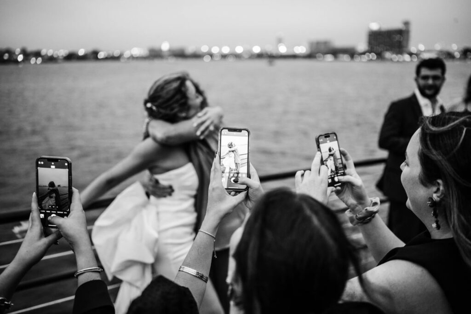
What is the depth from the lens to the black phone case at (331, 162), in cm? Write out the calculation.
Edges: (324, 133), (338, 187)
True span across the line of sight ≈ 27.5 cm
Span in pixels = √((338 - 324)² + (187 - 133)²) = 56 px
Focal length ≈ 390 px
Depth = focal length · true span / span in pixels = 390 · 27.5 / 56 = 191.5 cm
